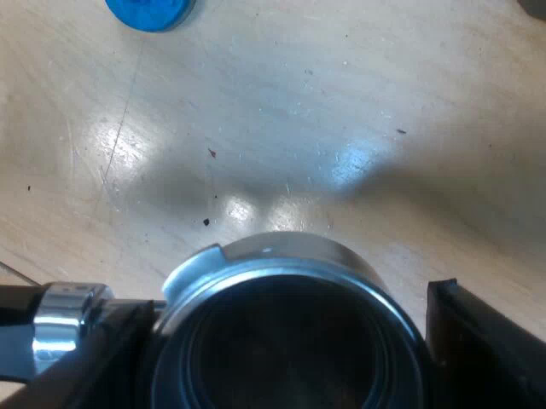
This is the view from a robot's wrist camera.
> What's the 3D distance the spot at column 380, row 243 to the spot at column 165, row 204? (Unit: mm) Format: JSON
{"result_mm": 123}
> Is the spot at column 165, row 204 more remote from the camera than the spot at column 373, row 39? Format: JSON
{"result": true}
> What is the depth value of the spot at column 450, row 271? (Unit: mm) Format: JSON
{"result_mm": 261}
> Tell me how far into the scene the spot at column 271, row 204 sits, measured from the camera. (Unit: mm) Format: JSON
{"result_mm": 281}
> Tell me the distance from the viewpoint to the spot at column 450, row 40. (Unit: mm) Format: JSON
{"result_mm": 246}
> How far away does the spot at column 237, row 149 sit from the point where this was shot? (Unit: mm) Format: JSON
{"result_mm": 281}
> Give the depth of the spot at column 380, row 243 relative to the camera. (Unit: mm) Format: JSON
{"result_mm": 268}
